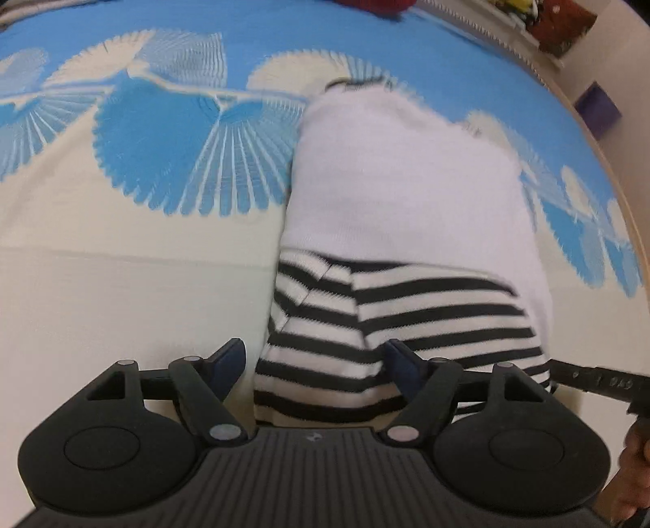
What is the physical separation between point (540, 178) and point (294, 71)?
1.467 feet

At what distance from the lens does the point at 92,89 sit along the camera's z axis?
0.23 metres

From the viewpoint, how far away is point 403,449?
0.176ft

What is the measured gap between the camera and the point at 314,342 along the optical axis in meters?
0.14

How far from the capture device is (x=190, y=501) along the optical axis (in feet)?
0.12

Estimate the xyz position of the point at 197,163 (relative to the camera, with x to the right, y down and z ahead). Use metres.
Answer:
(-0.102, -0.091, 0.233)

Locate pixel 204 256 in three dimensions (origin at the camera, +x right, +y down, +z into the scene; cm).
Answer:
(-8.1, -1.0, 20.6)

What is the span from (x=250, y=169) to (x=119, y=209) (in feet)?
0.38

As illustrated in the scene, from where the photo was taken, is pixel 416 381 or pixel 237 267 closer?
pixel 416 381

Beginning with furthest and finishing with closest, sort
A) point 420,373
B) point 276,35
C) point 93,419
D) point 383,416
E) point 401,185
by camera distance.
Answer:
point 276,35 > point 401,185 > point 383,416 > point 420,373 > point 93,419

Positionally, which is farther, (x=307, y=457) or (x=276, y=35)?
(x=276, y=35)

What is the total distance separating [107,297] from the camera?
0.17 meters

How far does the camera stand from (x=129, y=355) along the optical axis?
165 mm

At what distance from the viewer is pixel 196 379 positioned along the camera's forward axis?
0.08 meters

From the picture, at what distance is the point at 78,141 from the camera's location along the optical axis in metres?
0.20

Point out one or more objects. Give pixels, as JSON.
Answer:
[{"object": "purple box", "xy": [597, 108]}]

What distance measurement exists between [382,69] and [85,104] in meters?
0.41
